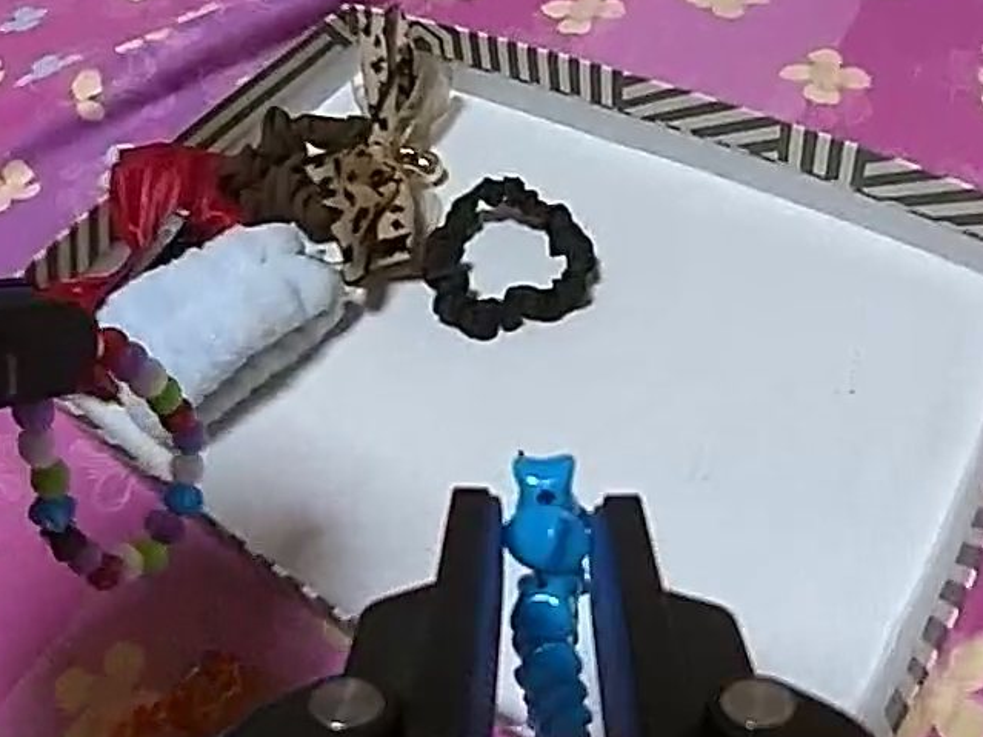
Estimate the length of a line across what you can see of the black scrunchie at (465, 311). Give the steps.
Real size ≈ 6.0 cm
Edge pixels: (425, 277), (583, 232)
Apparent size = √((583 − 425)² + (277 − 232)²) = 164 px
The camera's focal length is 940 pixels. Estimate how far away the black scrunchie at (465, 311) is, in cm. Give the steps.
Depth = focal length × real size / apparent size = 940 × 6.0 / 164 = 34.4 cm
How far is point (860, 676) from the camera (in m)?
0.232
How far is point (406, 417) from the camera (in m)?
0.310
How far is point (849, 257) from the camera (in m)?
0.335
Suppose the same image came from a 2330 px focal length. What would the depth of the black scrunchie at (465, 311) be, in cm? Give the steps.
Depth = focal length × real size / apparent size = 2330 × 6.0 / 164 = 85.2 cm
